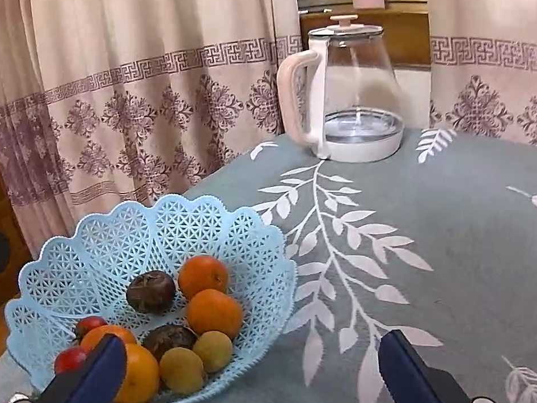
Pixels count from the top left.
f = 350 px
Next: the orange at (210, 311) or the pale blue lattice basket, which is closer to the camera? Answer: the orange
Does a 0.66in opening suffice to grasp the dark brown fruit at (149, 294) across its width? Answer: no
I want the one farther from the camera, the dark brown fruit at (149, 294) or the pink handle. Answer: the pink handle
